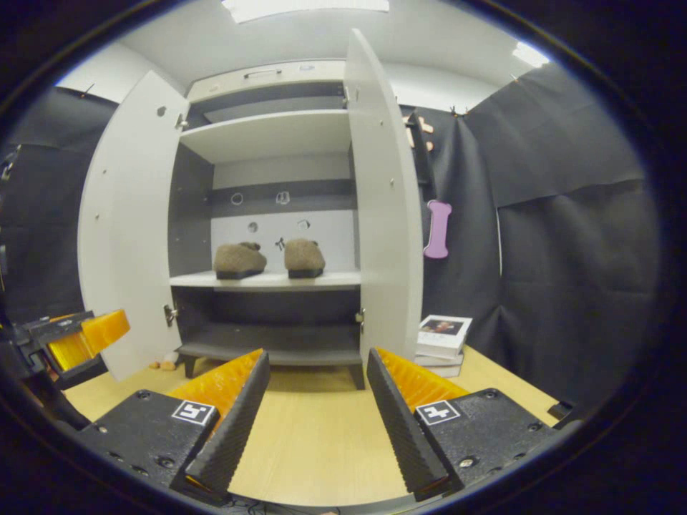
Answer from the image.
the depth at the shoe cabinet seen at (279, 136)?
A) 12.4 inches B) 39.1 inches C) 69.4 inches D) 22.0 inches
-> D) 22.0 inches
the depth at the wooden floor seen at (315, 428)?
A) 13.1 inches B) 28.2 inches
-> A) 13.1 inches
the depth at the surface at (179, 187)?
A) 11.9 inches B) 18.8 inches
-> B) 18.8 inches
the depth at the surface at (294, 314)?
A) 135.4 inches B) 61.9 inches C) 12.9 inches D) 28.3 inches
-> D) 28.3 inches
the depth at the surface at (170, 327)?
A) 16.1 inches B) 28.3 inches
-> A) 16.1 inches
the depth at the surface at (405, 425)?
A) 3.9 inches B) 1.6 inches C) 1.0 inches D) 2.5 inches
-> D) 2.5 inches
